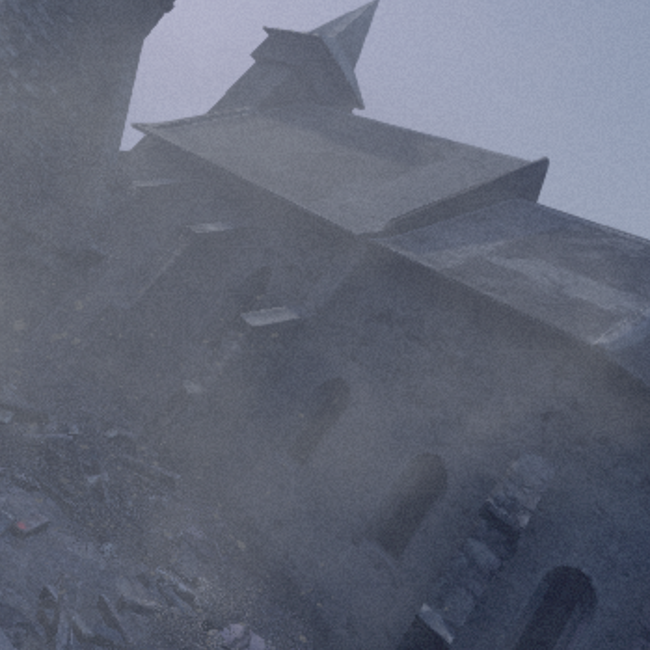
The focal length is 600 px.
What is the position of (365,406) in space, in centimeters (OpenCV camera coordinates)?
(92, 164, 1294)

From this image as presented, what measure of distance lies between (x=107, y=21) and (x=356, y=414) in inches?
484

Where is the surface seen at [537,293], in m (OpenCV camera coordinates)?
(4.54, -0.71, 12.36)

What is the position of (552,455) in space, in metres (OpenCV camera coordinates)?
(4.05, 2.24, 10.66)

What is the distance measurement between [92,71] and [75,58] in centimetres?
50

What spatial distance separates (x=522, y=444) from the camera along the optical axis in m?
10.8

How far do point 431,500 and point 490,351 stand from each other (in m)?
3.04

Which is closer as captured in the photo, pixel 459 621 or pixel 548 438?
pixel 459 621

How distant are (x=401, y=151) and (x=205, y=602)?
1471cm

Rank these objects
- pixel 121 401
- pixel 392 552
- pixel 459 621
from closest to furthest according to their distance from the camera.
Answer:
pixel 459 621 → pixel 392 552 → pixel 121 401

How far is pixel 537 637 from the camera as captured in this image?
34.6 ft

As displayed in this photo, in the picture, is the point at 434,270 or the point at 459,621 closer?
the point at 459,621

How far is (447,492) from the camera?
441 inches

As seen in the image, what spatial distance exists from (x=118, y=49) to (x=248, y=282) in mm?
7217

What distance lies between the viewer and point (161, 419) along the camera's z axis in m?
13.4

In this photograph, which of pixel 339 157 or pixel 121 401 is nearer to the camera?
pixel 121 401

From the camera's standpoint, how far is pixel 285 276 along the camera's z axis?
15527 mm

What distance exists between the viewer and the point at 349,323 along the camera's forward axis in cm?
1420

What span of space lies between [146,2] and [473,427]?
14490 mm

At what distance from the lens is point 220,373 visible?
13429 mm

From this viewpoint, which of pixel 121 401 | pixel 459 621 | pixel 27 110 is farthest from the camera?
pixel 121 401

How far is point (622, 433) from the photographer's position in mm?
10678

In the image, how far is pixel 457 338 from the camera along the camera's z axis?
12.5 metres
